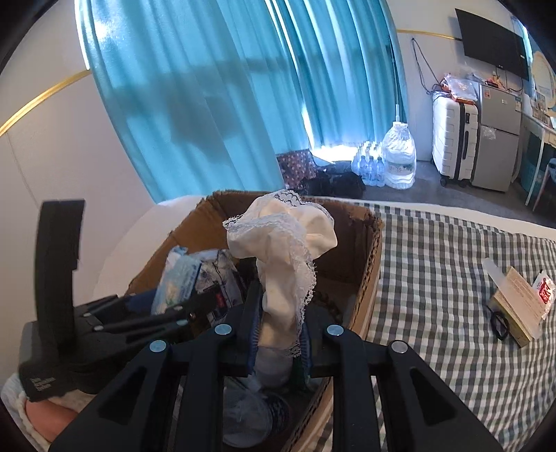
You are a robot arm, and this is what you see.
[request] What is the distance between the camera and the checked bedspread near (452, 261)? Report lengths in millimetres. No need to be exact. Not visible? Then just say "NOT_FOUND".
[reply] 233 mm
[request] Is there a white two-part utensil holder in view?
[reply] no
[request] Tell me how far into the scene the box near (368, 223) sits, measured from the camera. Report lengths in millimetres. No need to be exact. Not visible? Then just say "NOT_FOUND".
[reply] 169 mm
